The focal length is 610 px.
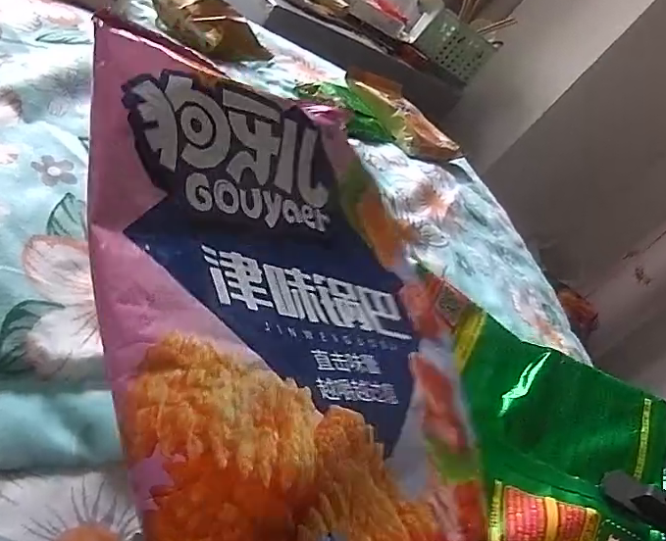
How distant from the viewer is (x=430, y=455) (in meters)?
0.159

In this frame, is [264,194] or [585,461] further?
[585,461]

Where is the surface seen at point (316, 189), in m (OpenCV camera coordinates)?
(-0.004, -0.022, 0.165)

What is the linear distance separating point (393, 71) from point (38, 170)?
1.115 meters

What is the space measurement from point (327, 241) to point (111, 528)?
0.323 ft

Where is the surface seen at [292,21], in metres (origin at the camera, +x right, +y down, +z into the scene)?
(-0.057, -0.454, 1.024)

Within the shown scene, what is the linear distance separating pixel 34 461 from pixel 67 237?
0.265ft

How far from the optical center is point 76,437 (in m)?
0.153

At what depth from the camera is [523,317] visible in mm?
389

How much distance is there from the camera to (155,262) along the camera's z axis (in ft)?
0.392

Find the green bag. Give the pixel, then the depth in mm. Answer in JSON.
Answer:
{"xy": [562, 457], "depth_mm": 257}

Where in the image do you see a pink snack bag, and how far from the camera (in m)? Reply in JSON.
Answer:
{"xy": [238, 329], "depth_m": 0.126}

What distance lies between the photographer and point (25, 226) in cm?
18.3

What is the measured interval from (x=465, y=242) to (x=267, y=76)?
179mm

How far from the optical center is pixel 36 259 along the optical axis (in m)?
0.178

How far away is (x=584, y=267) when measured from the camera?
1797 mm

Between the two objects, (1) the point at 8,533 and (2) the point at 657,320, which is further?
(2) the point at 657,320

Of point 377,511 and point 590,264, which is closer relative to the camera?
point 377,511

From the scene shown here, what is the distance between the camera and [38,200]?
0.639ft
